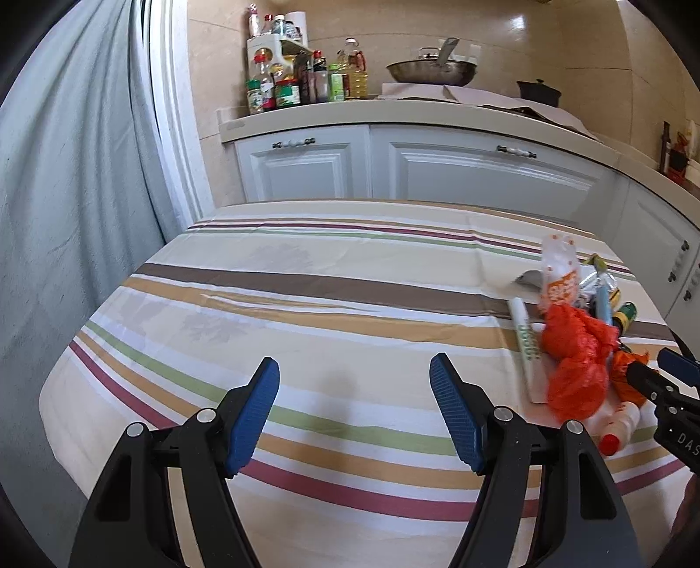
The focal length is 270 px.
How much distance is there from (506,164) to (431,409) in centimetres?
69.7

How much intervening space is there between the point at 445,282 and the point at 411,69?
2.590 ft

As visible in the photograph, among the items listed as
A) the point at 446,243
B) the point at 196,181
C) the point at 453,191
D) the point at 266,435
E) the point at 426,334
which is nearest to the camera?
the point at 266,435

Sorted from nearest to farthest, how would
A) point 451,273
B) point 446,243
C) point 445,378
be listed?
point 445,378 → point 451,273 → point 446,243

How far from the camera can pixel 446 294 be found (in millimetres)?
239

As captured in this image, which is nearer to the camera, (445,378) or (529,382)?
(445,378)

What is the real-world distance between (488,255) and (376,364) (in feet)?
0.661

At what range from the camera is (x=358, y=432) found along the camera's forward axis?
0.145 m

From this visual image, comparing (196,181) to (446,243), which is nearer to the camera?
(446,243)

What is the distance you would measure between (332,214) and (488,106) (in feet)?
1.800

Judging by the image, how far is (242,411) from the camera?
7.7 centimetres

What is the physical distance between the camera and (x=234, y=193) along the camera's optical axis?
0.727 m

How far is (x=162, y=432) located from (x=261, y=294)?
195mm

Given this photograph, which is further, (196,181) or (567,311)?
(196,181)

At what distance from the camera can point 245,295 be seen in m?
0.254

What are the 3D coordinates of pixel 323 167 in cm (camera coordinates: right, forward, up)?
(-8.3, 66.6, 33.9)

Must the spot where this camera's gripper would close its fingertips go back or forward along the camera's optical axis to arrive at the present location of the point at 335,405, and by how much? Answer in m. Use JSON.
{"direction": "forward", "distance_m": 0.030}

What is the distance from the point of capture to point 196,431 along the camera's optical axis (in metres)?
0.063

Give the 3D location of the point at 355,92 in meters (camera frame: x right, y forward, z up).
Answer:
(0.006, 0.757, 0.715)

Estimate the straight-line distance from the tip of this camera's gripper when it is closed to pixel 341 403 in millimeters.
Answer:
48

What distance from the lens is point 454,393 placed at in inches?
3.47

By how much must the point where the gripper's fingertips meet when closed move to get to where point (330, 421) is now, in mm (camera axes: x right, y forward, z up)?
(-14, 21, -44)

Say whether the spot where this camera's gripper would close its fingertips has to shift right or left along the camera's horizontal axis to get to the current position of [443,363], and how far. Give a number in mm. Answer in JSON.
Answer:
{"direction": "right", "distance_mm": 37}

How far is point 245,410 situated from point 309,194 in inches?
28.46

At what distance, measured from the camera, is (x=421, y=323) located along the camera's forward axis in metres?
0.213

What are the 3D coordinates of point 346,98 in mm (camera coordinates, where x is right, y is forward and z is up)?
(-27, 760, 684)

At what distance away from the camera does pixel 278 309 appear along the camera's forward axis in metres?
0.235
